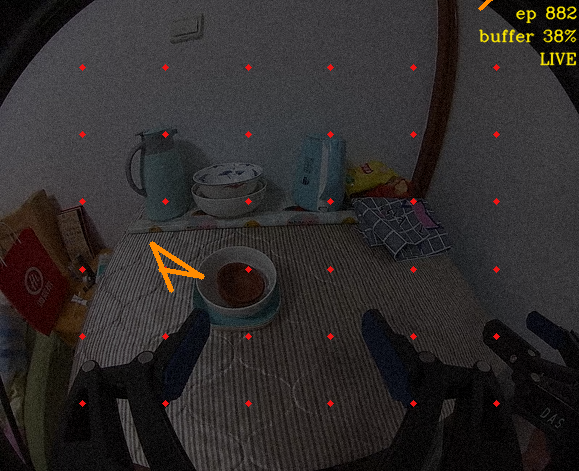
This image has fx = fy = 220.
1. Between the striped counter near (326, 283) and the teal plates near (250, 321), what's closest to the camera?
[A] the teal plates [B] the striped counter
[A]
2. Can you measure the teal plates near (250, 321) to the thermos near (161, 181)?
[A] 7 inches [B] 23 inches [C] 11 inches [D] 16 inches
[D]
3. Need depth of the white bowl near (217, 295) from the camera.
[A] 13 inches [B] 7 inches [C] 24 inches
[A]
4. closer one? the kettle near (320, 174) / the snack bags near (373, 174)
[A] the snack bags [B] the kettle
[B]
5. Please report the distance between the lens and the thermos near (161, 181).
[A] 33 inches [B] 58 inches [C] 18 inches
[C]
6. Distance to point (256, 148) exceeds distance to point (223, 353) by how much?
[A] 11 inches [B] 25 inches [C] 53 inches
[A]
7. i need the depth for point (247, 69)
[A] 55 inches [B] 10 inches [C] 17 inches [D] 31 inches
[C]
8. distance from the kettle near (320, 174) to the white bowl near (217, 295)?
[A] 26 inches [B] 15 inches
[B]
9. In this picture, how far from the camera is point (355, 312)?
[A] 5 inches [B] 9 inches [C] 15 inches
[C]
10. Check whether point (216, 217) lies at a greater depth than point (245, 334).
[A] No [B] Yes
[B]
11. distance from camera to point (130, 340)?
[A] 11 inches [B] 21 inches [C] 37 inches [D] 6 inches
[A]
